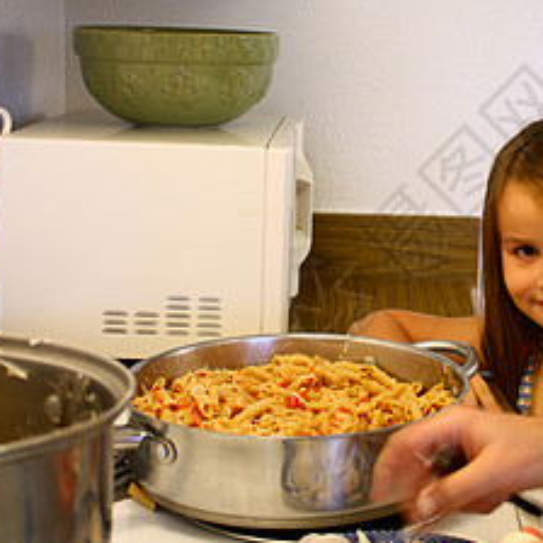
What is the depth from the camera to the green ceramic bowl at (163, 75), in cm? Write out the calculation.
Edges: (73, 50), (278, 57)
Real span across the line of sight ≈ 29.4 cm
Span in the image = √((278 - 73)² + (57 - 50)²) = 205 px
Focal length ≈ 1150 px
Distance from the camera = focal length · real span / span in the image = 1150 · 29.4 / 205 = 164.9 cm
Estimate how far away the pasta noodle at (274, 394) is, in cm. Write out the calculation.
Edges: (135, 396), (457, 394)
Real span across the line of sight ≈ 34.6 cm
Span in the image = √((457 - 135)² + (396 - 394)²) = 322 px
Distance from the camera = focal length · real span / span in the image = 1150 · 34.6 / 322 = 123.6 cm
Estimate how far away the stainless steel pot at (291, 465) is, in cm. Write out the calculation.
Edges: (135, 386), (470, 386)
Real span across the line of sight ≈ 29.8 cm
Span in the image = 470 - 135 = 335 px
Distance from the camera = focal length · real span / span in the image = 1150 · 29.8 / 335 = 102.3 cm
